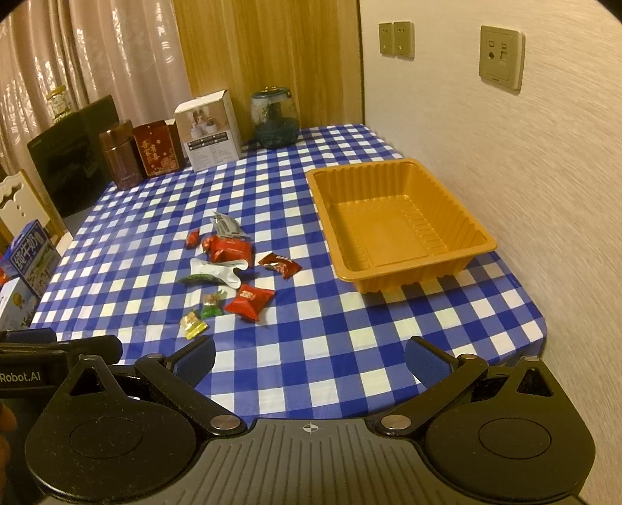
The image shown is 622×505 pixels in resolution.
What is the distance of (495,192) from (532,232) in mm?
95

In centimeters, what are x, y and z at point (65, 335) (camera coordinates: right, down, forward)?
(-42.0, 11.4, 36.1)

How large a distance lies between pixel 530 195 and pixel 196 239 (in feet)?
1.76

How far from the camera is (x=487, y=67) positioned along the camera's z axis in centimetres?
27.9

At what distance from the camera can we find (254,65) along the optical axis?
67.1 centimetres

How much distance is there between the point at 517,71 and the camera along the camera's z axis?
233 mm

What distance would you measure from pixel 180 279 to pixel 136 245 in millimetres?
201

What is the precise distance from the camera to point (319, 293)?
0.38 m

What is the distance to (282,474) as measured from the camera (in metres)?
0.04

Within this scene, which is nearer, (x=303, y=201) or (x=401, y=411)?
(x=401, y=411)

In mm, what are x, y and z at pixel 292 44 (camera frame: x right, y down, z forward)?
(-47, -633, 644)

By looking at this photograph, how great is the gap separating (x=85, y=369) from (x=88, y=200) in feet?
3.99

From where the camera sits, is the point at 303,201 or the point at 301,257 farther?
the point at 303,201

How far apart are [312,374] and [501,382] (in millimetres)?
251

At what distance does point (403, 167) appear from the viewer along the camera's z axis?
50.7 cm

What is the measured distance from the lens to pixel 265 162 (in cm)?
70.3

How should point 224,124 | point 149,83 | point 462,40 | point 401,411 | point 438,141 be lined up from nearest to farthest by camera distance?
1. point 401,411
2. point 462,40
3. point 438,141
4. point 224,124
5. point 149,83

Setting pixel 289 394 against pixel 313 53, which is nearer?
pixel 289 394

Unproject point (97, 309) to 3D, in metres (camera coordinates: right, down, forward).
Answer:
(-0.365, 0.070, 0.402)

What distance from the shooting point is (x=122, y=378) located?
72 millimetres

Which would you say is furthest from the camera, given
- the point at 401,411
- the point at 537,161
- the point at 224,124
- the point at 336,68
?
the point at 336,68

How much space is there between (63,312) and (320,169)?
1.838 ft

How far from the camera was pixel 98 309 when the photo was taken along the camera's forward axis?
1.318ft
